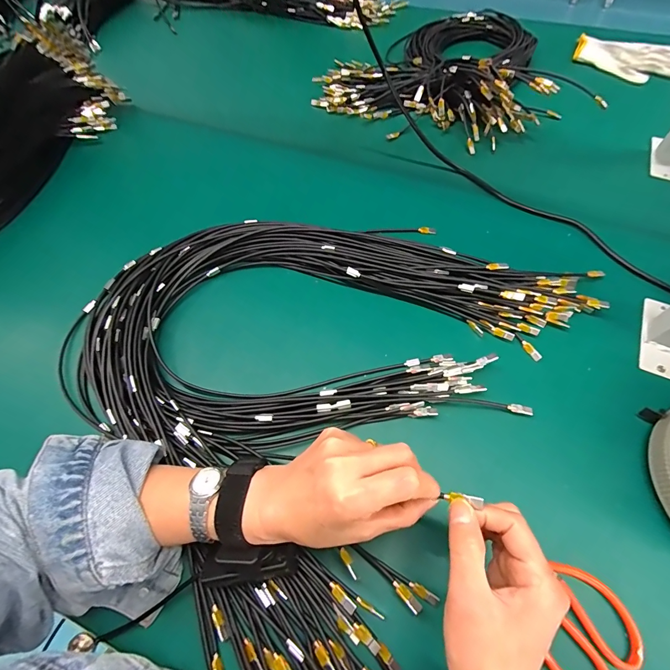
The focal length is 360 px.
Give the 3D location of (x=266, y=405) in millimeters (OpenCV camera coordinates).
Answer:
(-69, 71, 358)

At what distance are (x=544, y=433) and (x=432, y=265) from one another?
210 millimetres

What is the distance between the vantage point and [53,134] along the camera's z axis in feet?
1.90

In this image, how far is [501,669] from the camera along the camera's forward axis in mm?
188

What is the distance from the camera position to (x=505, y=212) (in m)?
0.50

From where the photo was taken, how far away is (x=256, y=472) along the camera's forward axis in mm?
274

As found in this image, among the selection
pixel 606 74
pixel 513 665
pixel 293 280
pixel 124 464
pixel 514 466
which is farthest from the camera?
pixel 606 74

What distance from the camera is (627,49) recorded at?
0.69 m

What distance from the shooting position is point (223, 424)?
14.10 inches

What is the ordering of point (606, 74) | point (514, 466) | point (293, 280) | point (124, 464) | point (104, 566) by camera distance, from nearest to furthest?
point (104, 566) < point (124, 464) < point (514, 466) < point (293, 280) < point (606, 74)

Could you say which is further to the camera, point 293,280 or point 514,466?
point 293,280

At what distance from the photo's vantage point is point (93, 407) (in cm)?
36.6

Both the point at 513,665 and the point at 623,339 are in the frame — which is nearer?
the point at 513,665

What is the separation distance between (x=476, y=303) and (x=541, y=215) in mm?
200

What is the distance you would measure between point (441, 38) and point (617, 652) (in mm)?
920

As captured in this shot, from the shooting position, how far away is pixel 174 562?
0.30m

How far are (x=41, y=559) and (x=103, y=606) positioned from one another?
7.1cm

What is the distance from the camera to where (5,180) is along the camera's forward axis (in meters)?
0.53

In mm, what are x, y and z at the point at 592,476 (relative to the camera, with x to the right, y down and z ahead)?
(236, 130, 326)

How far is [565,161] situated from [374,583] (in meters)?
0.64

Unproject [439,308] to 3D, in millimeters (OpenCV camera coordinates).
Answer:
(123, -31, 421)

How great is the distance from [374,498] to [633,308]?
403 mm

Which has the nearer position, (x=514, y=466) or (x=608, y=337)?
(x=514, y=466)
